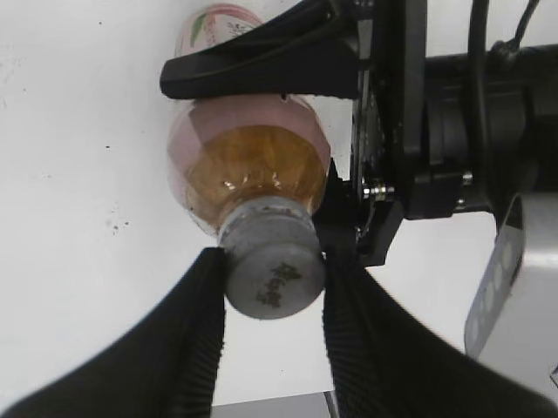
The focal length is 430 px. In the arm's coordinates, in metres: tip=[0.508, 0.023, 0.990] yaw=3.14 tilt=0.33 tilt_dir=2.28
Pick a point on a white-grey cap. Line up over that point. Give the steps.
White-grey cap: pixel (268, 239)
Going straight down, the gripper lands at: (276, 282)
Offset right in the picture: about -0.003 m
Offset up in the picture: about 0.017 m
Picture right, in the arm's axes = (cos(yaw), sin(yaw)) = (cos(3.14), sin(3.14)) = (-1.000, 0.002)
Picture up, in the arm's axes = (-sin(yaw), cos(yaw)) = (-0.002, -1.000)
Move = offset right * picture right + offset up * picture up = -0.003 * (-1.000, 0.002) + 0.017 * (-0.002, -1.000) = (0.003, -0.017) m
Target = tip + move = (0.508, 0.023) + (0.003, -0.017) = (0.511, 0.006) m
Length of the move = sqrt(0.003^2 + (-0.017)^2) = 0.017 m
Lined up before moving (within 0.02 m)? 0.017 < 0.02, so yes
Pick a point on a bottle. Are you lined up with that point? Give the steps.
Bottle: pixel (248, 156)
Going straight down, the gripper lands at: (276, 282)
Offset right in the picture: about -0.001 m
Offset up in the picture: about 0.018 m
Picture right, in the arm's axes = (cos(yaw), sin(yaw)) = (cos(3.14), sin(3.14)) = (-1.000, 0.002)
Picture up, in the arm's axes = (-sin(yaw), cos(yaw)) = (-0.002, -1.000)
Move = offset right * picture right + offset up * picture up = -0.001 * (-1.000, 0.002) + 0.018 * (-0.002, -1.000) = (0.001, -0.018) m
Target = tip + move = (0.508, 0.023) + (0.001, -0.018) = (0.509, 0.005) m
Length of the move = sqrt(0.001^2 + (-0.018)^2) = 0.018 m
Lined up (within 0.02 m)? 0.018 < 0.02, so yes
